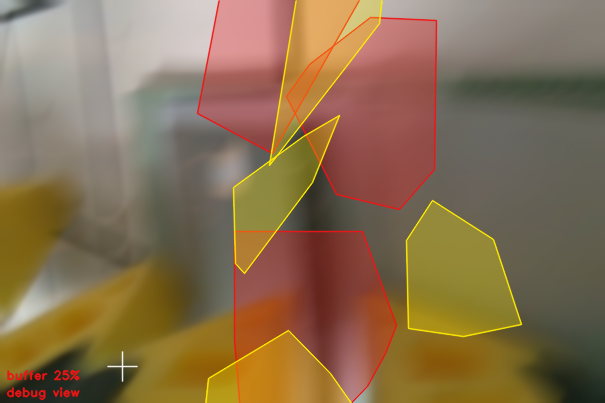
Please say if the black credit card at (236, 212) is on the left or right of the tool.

left

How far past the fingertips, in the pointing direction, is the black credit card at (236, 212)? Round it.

approx. 1 in

